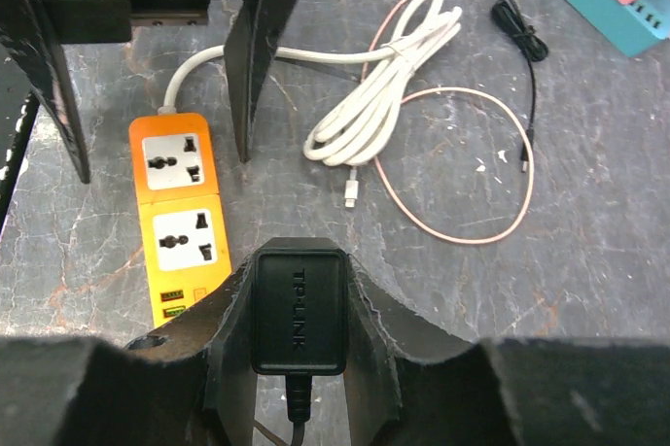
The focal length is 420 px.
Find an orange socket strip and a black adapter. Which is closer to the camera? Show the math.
Orange socket strip: pixel (174, 163), depth ≈ 26.0 cm
Black adapter: pixel (299, 265), depth ≈ 11.7 cm
Comparison: 11.7 < 26.0
Closer: black adapter
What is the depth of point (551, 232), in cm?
35.0
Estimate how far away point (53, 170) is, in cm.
27.2
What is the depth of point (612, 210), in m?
0.369
